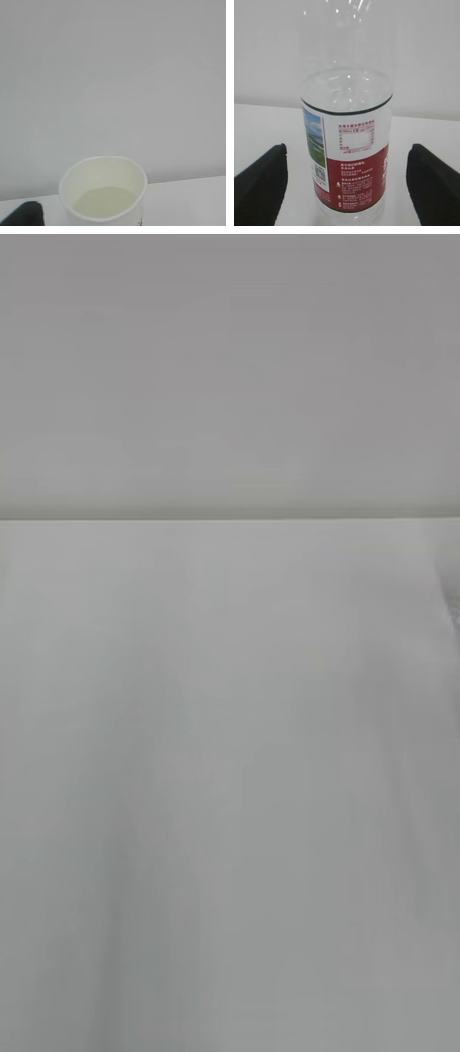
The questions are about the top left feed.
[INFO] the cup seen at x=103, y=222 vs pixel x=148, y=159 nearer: The cup seen at x=103, y=222.
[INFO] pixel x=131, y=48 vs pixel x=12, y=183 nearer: Pixel x=131, y=48.
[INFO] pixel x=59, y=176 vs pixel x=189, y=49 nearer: Pixel x=189, y=49.
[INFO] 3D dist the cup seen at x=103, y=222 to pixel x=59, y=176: 23.8 cm.
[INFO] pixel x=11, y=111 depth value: 46.8 cm.
